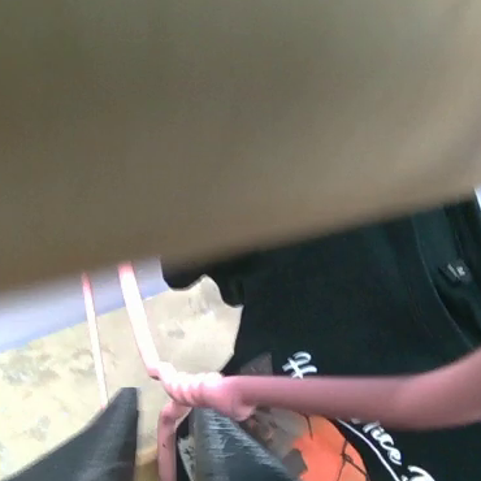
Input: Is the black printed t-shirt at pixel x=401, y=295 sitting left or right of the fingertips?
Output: The answer is right.
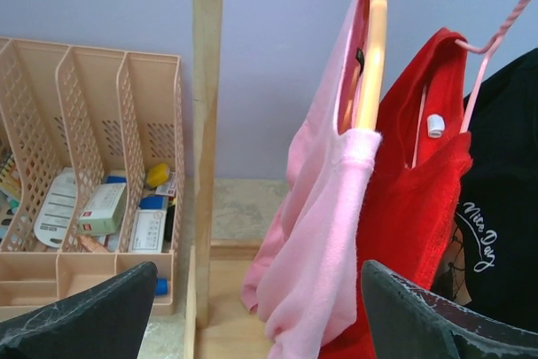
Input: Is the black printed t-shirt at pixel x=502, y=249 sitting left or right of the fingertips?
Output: The answer is right.
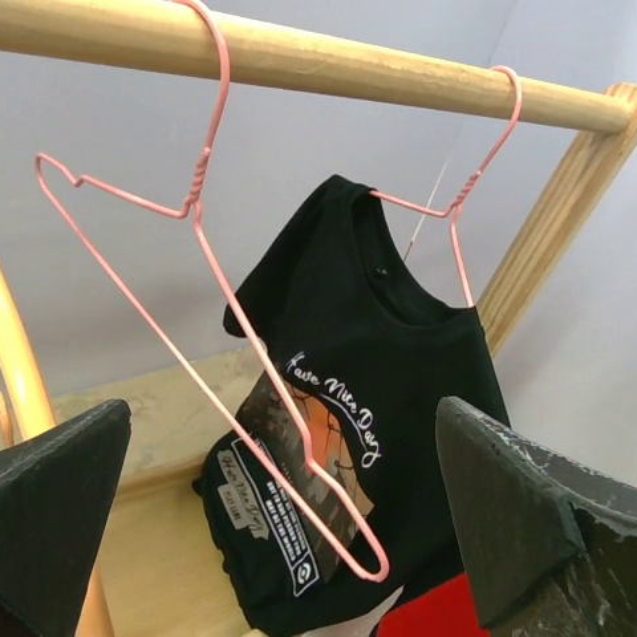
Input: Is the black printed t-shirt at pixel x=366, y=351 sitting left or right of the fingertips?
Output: The answer is right.
